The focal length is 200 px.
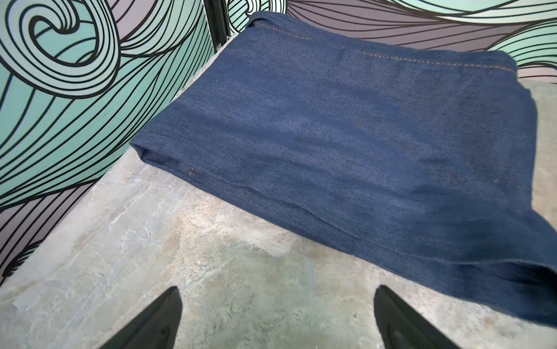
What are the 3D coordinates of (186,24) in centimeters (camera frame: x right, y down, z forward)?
(-15.4, -23.2, 33.6)

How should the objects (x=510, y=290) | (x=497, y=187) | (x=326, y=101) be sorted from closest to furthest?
1. (x=510, y=290)
2. (x=497, y=187)
3. (x=326, y=101)

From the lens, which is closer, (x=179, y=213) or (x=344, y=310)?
(x=344, y=310)

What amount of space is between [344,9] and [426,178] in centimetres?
30.9

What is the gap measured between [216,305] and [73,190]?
0.224 metres

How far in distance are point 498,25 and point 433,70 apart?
214 mm

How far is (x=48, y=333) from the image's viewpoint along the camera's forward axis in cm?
12.8

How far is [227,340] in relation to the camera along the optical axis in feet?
0.418

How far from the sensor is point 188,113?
20.6 cm

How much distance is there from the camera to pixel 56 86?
0.197m

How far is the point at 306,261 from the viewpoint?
15.6 centimetres

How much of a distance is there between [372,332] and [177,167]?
19.5 centimetres

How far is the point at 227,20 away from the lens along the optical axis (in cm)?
39.0

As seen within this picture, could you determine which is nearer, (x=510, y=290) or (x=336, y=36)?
(x=510, y=290)

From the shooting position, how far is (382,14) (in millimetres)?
328

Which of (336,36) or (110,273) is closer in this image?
(110,273)

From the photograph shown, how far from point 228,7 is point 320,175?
38.9 cm

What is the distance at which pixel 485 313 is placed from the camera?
137 mm

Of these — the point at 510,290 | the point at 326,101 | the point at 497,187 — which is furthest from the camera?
the point at 326,101

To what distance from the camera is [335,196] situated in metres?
0.163

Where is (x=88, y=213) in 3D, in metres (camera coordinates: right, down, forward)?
(-0.167, 0.032, 0.175)

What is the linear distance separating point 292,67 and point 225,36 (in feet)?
0.790

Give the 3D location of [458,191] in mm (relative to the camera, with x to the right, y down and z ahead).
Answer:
(146, 13, 162)
